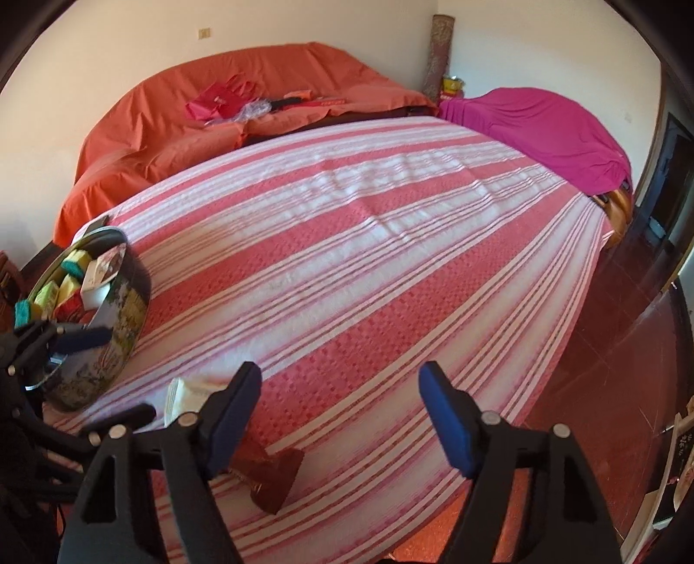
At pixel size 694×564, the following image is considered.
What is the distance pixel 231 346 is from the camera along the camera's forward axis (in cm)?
23.2

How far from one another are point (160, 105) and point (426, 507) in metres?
1.812

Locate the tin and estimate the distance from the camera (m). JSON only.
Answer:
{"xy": [126, 313], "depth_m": 0.213}

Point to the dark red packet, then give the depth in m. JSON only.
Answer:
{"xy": [273, 477], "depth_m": 0.140}

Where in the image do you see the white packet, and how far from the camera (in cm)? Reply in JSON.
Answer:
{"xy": [187, 395], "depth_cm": 18.1}

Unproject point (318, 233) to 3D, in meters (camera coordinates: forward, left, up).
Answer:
(0.336, 0.028, 0.083)

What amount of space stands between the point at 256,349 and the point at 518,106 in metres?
2.320

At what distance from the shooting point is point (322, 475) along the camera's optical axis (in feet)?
0.535

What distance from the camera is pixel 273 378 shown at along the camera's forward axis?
0.700 ft

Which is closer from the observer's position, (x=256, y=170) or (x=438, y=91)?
(x=256, y=170)

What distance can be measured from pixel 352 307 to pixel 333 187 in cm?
25.0

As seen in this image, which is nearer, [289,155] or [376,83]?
[289,155]

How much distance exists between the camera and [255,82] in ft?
3.857

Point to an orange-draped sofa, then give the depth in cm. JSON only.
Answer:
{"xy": [174, 130], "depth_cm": 100.1}

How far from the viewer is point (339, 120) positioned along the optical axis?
112.5 centimetres

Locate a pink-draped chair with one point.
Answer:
[555, 126]

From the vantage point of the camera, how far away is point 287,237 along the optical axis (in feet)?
1.084

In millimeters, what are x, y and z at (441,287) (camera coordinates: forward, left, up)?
(276, -112, 11)

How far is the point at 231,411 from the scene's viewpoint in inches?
3.28

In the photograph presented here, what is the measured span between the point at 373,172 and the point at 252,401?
1.496 feet

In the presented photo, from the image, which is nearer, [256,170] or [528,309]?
[528,309]

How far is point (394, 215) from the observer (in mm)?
362
